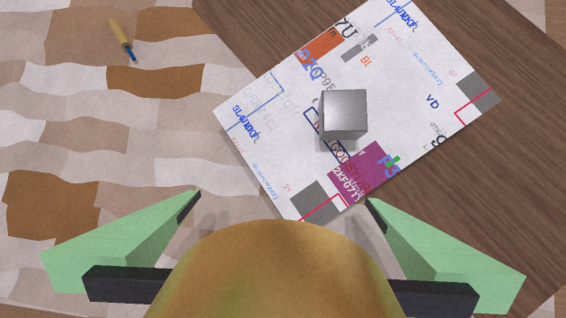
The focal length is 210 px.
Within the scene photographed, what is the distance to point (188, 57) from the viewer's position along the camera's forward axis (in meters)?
0.220

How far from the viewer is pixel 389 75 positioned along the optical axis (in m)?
0.165

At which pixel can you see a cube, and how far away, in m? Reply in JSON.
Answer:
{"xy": [342, 114], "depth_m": 0.136}

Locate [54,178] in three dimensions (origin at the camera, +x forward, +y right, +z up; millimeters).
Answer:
(219, -236, -20)

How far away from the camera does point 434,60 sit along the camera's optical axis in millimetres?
163

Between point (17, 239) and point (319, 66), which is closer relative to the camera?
point (319, 66)

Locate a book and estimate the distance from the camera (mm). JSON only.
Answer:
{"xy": [399, 104], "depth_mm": 162}

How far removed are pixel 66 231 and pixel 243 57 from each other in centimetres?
24.8

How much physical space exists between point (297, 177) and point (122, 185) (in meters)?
0.178

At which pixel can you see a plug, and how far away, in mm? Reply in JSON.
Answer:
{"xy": [121, 37], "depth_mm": 218}

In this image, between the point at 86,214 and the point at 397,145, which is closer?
the point at 397,145

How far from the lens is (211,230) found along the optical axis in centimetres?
19.9

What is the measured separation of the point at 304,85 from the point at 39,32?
31.1cm

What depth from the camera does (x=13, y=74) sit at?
0.776ft

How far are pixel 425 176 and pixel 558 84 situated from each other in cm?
13.9

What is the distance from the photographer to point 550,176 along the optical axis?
177 mm

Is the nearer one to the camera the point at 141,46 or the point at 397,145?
the point at 397,145

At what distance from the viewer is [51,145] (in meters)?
0.223

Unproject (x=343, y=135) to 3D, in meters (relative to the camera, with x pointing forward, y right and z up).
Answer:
(0.144, 0.042, 0.016)

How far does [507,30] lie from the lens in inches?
7.59
